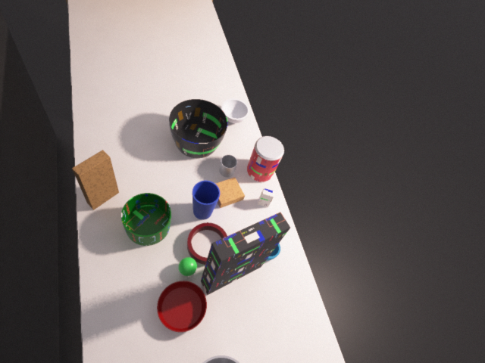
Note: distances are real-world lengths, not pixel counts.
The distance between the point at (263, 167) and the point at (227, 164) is 4 inches.
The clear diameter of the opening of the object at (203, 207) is 2 inches.
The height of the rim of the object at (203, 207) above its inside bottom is 4 inches.
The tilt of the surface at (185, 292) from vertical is 89 degrees.
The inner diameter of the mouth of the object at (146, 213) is 4 inches.
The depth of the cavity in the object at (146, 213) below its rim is 2 inches.
